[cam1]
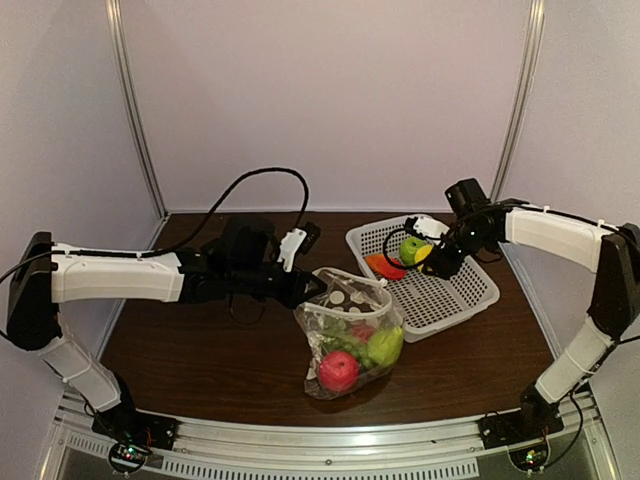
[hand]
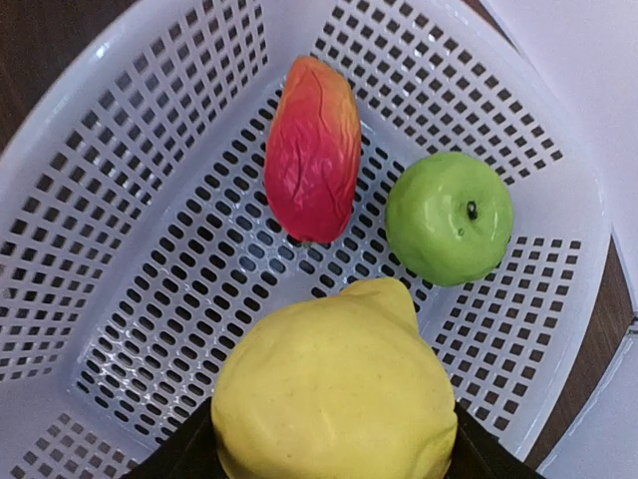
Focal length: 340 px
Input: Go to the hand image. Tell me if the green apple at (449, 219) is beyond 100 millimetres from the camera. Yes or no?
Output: Yes
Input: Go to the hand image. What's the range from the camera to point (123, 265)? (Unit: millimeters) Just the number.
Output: 173
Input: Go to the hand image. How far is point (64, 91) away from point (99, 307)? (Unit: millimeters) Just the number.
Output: 128
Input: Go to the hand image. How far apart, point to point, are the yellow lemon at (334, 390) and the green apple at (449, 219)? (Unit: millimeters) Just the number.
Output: 125
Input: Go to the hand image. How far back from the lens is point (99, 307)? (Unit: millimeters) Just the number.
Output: 167
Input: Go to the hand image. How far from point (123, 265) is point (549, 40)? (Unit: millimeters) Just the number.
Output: 464
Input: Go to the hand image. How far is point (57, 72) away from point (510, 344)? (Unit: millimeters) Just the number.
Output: 369
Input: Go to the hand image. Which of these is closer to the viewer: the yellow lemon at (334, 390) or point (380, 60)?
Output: yellow lemon at (334, 390)
